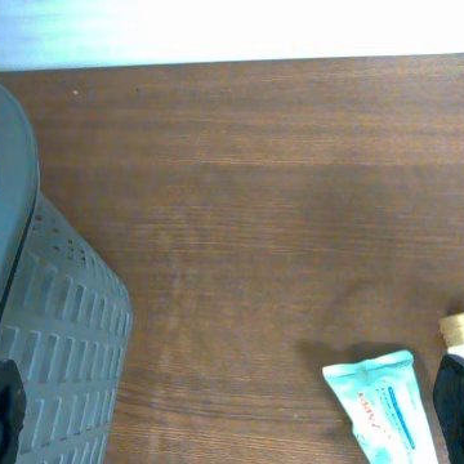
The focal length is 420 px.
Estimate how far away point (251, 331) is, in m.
0.422
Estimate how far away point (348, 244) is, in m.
0.438
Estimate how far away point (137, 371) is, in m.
0.424
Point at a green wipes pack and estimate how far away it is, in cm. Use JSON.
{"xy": [373, 384], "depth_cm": 36.4}
